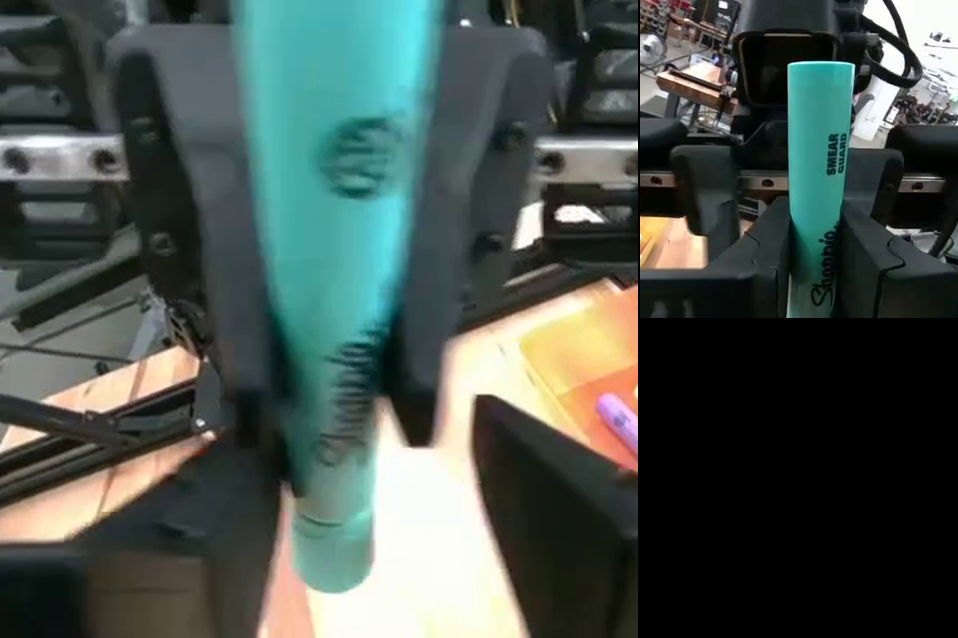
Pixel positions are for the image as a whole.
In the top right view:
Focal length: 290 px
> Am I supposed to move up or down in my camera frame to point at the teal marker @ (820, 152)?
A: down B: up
B
